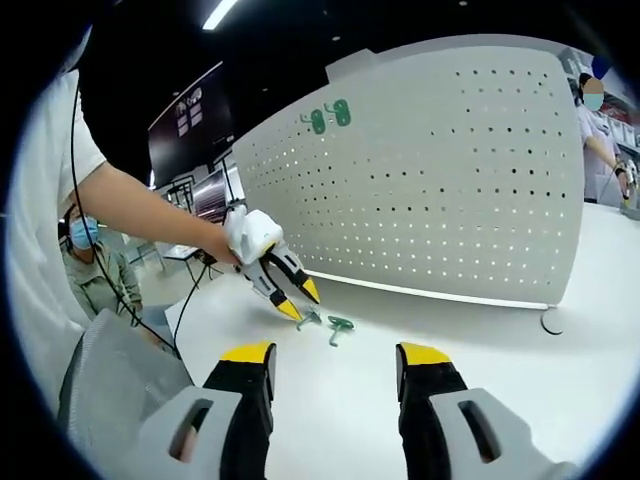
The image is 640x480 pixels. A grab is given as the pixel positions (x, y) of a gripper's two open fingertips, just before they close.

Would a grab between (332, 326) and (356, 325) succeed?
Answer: No

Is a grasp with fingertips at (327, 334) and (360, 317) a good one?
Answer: Yes

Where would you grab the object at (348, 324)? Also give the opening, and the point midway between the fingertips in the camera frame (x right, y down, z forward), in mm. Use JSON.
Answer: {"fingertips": [[329, 331], [345, 318]], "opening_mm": 36, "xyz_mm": [9, 123, 318]}

